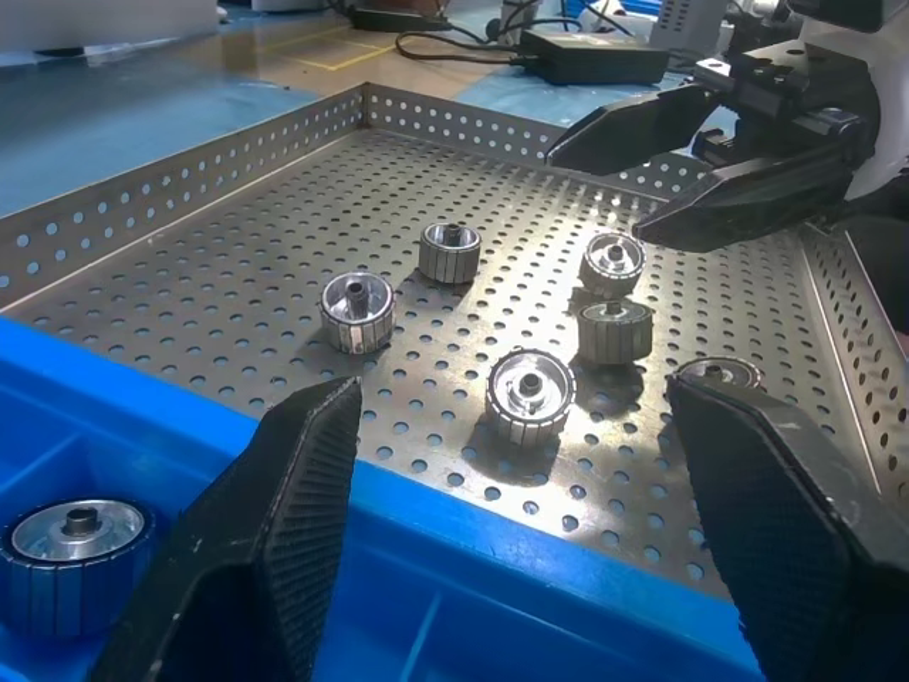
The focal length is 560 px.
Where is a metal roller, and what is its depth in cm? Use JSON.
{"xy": [358, 299], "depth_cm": 26.0}
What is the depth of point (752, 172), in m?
0.195
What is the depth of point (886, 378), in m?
0.253
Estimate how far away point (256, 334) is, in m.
0.267
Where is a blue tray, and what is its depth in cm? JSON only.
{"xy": [452, 593], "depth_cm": 12.5}
